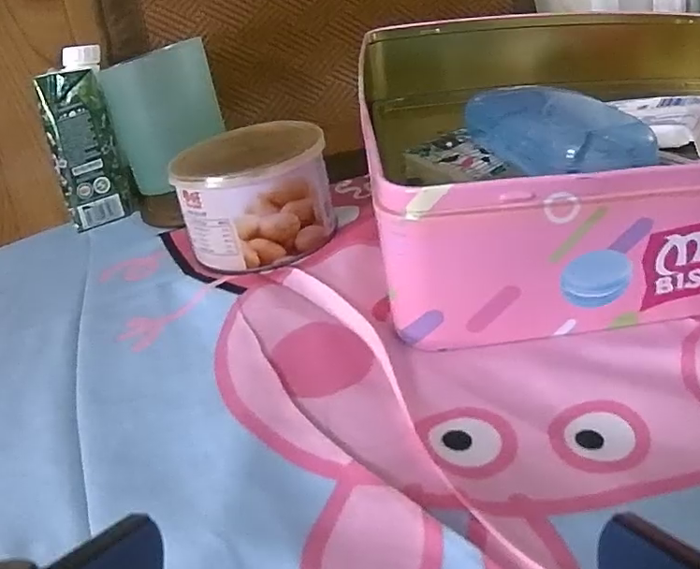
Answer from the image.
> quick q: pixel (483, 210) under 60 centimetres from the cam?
Yes
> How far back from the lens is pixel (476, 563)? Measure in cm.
18.5 centimetres.
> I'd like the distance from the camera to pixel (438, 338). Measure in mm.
Around 274 millimetres.
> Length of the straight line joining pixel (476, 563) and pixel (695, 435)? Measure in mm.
Somewhere around 92 millimetres.
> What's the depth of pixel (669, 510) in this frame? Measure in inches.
7.5 inches.
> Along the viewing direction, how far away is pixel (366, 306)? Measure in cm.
That's 30.7 centimetres.
